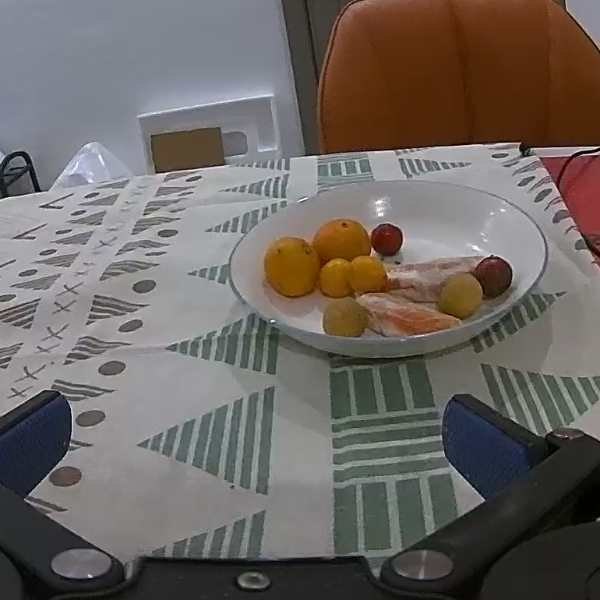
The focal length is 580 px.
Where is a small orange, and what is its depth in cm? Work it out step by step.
Pixel: (291, 261)
Opposite edges: (292, 238), (292, 297)
Size in the image = 297 − 238 = 59 px
True size ≈ 3.9 cm
Distance = focal length × true size ÷ size in the image = 580 × 3.9 ÷ 59 = 38.3 cm
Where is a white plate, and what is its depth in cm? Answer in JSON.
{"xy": [446, 219], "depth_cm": 42.5}
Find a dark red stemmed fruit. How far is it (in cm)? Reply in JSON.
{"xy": [386, 237], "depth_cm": 41.6}
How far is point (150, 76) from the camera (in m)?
1.863
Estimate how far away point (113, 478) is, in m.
0.282
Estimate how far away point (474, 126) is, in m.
0.857
